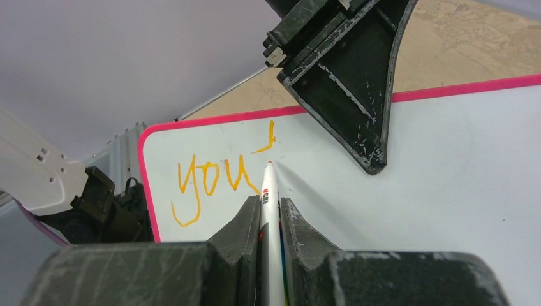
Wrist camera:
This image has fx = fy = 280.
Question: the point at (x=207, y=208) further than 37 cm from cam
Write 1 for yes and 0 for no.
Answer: 0

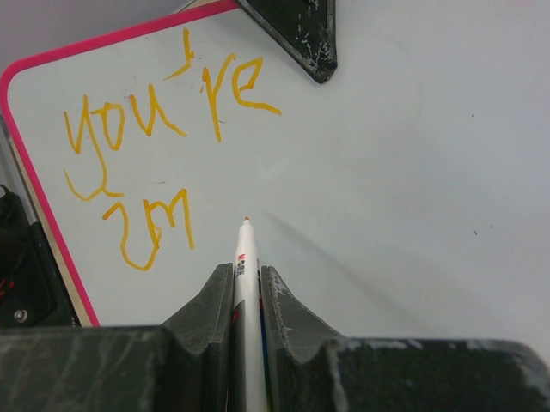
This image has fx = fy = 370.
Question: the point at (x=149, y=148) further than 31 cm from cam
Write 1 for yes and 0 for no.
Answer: 0

